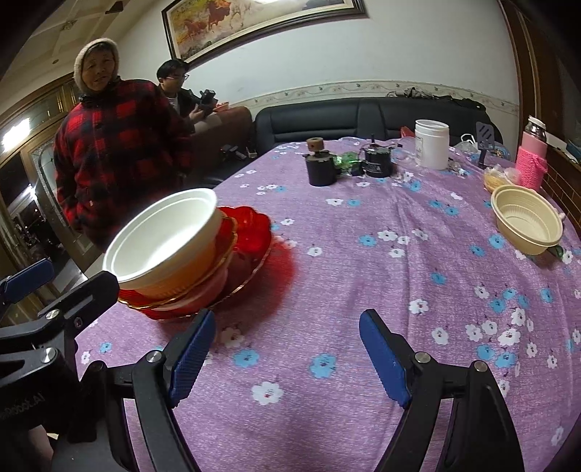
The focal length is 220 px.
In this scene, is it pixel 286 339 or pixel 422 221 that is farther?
pixel 422 221

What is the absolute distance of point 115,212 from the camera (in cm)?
55.7

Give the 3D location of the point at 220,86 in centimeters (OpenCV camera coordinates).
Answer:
(-62.4, -156.7, 163.4)

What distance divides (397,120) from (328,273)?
1398 millimetres

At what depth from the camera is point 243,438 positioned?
13.0 centimetres

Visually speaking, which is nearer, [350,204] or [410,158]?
[350,204]

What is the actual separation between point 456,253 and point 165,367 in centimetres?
31.0

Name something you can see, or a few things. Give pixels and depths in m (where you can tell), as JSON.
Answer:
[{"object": "black motor", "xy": [377, 163], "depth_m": 0.405}, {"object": "red plates", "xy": [254, 232], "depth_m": 0.273}, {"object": "purple flowered cloth", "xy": [363, 253], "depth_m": 0.266}, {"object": "pink bottle", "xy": [532, 159]}, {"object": "dark cup", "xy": [321, 170], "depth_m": 0.413}, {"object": "white bowl", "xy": [163, 236], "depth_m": 0.260}]

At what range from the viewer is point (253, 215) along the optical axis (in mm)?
294

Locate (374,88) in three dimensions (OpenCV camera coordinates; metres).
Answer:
(0.647, -1.192, 1.219)

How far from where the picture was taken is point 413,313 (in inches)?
7.44

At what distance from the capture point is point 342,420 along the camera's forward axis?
0.132 meters

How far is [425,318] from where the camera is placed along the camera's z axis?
0.181 m

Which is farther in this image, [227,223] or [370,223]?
[370,223]

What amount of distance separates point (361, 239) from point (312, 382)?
195 mm

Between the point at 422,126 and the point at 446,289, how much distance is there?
1.253 feet

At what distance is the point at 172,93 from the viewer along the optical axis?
3.443ft

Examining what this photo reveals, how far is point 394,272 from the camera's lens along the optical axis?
233 mm
